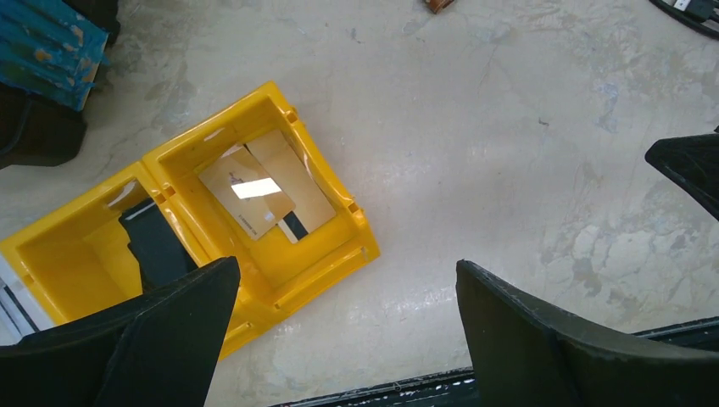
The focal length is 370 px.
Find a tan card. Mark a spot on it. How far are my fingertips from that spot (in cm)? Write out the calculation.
Where the fingertips would meet: at (345, 266), depth ≈ 14.8 cm
Tan card: at (236, 178), depth ≈ 35.7 cm
Ahead = object depth - fingertip depth = 35.7 - 14.8 = 20.9 cm
Right of the fingertips ≈ -11.9 cm
Down from the fingertips ≈ -5.2 cm
Straight-line distance = √(ahead² + right² + down²) = √(20.9² + (-11.9)² + (-5.2)²) = 24.6 cm
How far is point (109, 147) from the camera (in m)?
0.349
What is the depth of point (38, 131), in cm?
25.8
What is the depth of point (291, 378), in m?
0.375
